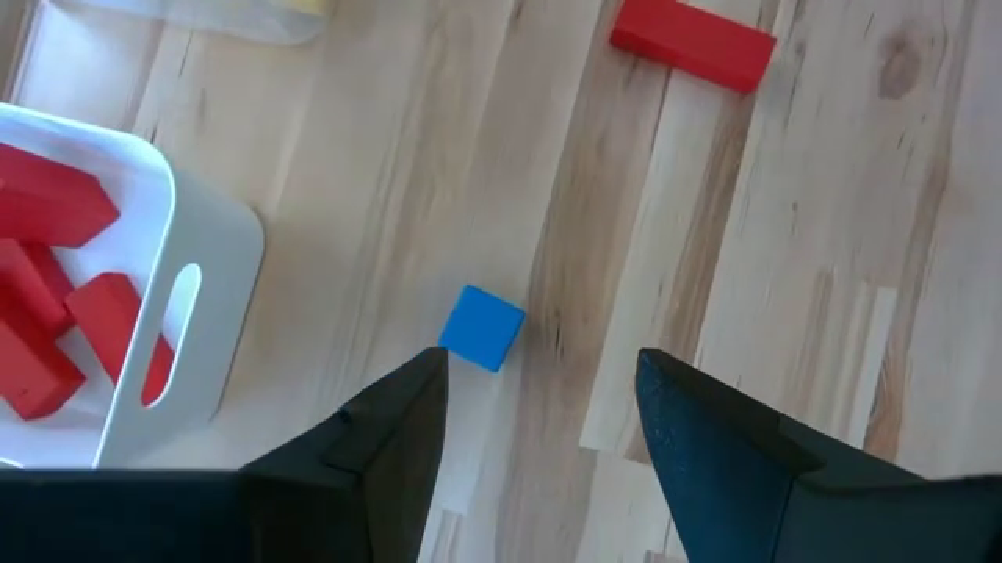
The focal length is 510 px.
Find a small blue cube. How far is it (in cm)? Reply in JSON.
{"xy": [486, 319], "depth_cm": 22.5}
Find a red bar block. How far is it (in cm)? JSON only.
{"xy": [57, 208], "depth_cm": 22.9}
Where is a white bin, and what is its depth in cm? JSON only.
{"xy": [182, 241], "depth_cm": 18.9}
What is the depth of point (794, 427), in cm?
7.2
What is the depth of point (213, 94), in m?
0.268
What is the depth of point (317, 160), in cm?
26.3
